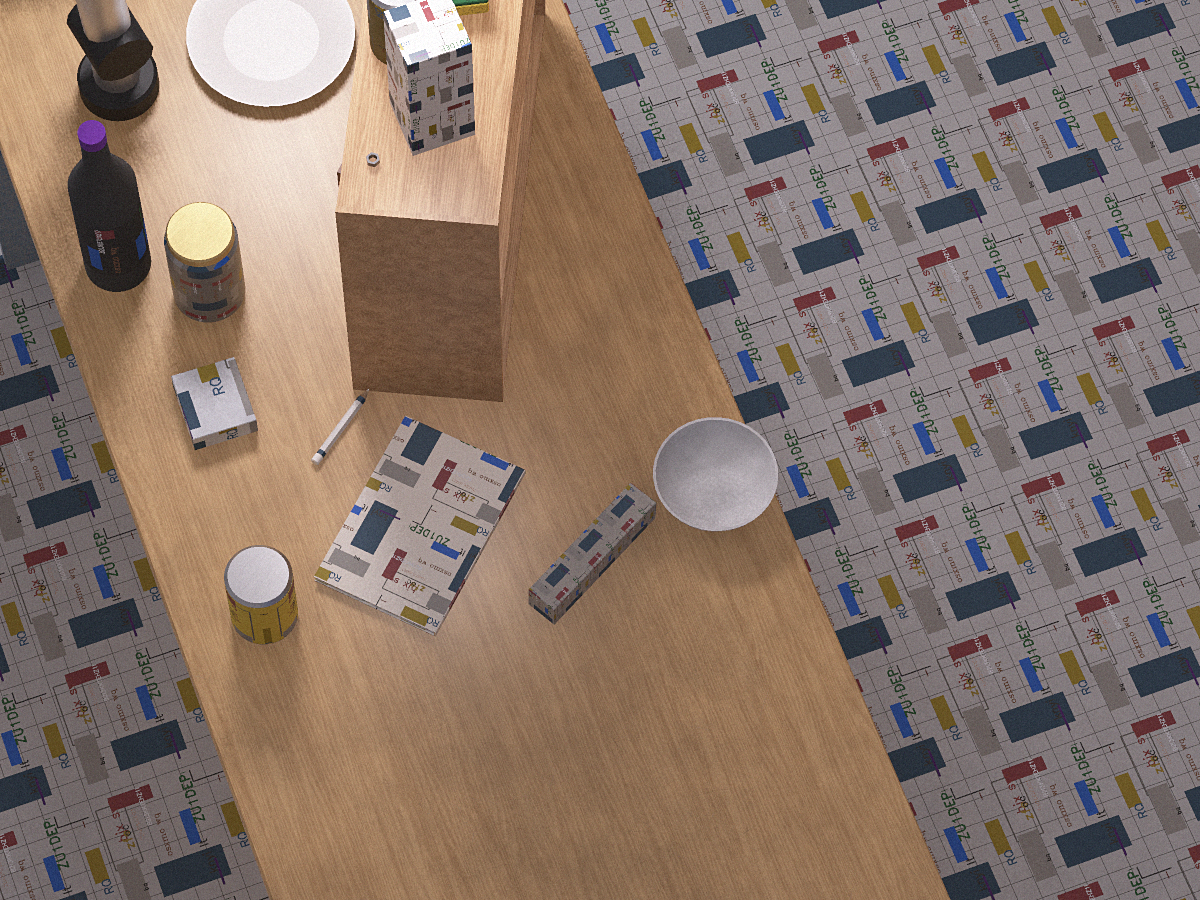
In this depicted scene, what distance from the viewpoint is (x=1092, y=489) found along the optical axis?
5.431m

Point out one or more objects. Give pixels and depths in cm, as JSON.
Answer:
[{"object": "plate", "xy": [270, 47], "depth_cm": 489.3}, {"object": "box", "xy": [429, 73], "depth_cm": 422.2}]

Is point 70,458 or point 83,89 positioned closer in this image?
point 83,89

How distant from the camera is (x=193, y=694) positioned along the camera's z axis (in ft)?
17.381

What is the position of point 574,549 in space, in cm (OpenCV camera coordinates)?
(-2.8, 10.9, 458.2)

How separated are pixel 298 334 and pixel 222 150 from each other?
25.6 cm

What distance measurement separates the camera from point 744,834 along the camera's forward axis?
4.488 metres

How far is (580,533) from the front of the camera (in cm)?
463.6

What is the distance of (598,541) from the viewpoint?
458.6 cm

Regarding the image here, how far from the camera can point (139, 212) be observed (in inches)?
183.06

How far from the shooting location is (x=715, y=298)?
5.544 m

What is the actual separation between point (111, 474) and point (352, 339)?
92.0 cm

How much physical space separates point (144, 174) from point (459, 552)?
0.606 metres

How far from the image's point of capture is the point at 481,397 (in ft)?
15.414

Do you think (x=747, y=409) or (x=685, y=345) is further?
(x=747, y=409)

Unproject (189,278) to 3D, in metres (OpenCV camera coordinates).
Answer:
(-0.456, -0.190, 4.643)

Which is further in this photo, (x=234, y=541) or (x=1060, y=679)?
(x=1060, y=679)

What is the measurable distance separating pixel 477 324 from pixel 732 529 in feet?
1.188
